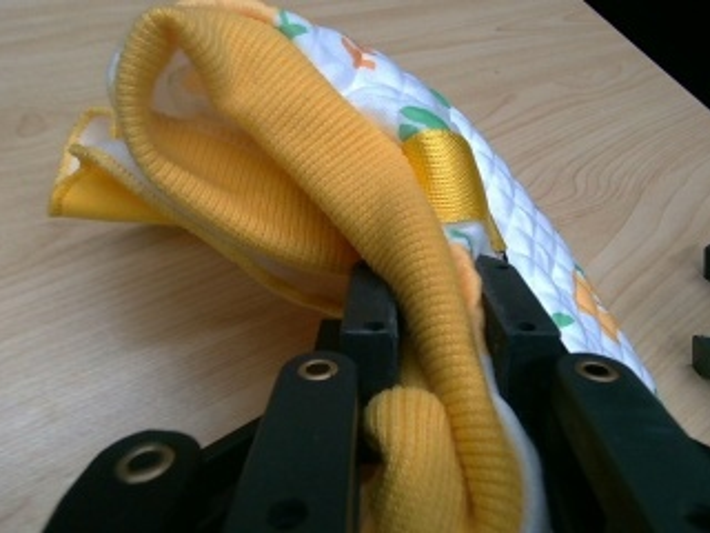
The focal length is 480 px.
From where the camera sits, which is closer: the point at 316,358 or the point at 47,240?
the point at 316,358

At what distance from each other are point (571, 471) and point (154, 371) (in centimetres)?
14.7

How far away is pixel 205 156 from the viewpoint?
0.329 ft

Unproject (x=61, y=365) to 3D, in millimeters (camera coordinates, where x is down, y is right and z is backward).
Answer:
(34, -100, -168)

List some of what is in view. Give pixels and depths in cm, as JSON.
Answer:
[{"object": "garment", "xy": [356, 167], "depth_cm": 9.2}]

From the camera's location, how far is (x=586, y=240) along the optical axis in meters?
0.25

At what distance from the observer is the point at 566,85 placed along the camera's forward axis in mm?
323

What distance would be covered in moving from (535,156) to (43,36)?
0.27 meters

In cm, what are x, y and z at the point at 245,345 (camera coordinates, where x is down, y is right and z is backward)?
(3.0, -4.1, -18.4)

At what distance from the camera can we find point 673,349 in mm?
222

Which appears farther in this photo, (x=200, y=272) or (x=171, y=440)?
(x=200, y=272)

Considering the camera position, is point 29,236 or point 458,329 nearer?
point 458,329

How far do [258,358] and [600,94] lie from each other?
0.971 feet

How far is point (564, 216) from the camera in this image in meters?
0.26

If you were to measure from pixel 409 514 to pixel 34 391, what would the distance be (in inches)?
5.87

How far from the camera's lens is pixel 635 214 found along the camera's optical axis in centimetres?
26.8

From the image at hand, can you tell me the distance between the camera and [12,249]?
186 millimetres

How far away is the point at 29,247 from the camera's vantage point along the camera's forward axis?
18.8 cm
